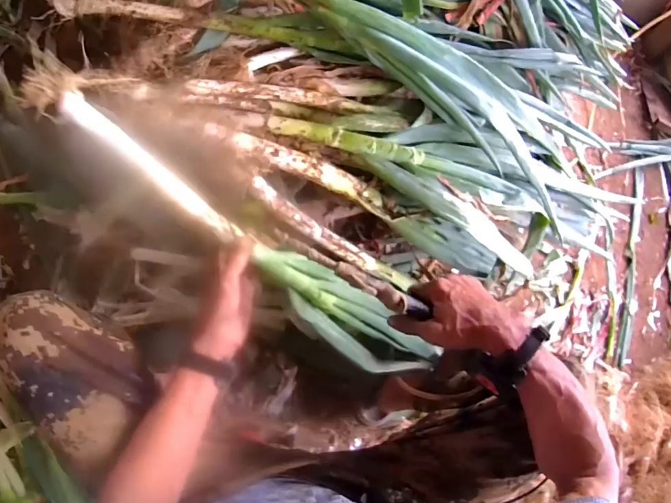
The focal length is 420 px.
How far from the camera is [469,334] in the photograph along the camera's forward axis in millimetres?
426

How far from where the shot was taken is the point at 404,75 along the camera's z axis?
0.49 metres

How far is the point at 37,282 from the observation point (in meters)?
0.75

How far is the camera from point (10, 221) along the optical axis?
0.73m

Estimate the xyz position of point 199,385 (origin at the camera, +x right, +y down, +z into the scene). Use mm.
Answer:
(-141, 151, 427)

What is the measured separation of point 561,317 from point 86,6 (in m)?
1.20

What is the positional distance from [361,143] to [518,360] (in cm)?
32.5

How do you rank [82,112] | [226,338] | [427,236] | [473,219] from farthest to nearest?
[427,236] → [473,219] → [226,338] → [82,112]

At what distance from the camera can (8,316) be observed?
0.32 metres

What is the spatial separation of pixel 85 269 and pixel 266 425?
49.5cm

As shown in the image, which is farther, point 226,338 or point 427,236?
point 427,236

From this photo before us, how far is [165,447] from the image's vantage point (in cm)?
37.0

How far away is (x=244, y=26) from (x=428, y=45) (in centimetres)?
24.6

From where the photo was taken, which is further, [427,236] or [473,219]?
[427,236]

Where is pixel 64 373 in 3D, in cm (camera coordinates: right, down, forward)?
(-26.2, 13.5, 34.9)

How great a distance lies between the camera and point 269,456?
0.49 m

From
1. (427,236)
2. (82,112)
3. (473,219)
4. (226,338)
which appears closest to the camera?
(82,112)

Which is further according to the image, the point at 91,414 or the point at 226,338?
the point at 226,338

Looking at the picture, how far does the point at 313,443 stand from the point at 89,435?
0.56m

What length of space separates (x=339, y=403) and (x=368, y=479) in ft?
1.33

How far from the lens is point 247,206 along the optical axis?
0.50m

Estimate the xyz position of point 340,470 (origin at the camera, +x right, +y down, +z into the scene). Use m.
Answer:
(0.023, 0.269, 0.472)

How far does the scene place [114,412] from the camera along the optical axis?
38.5cm
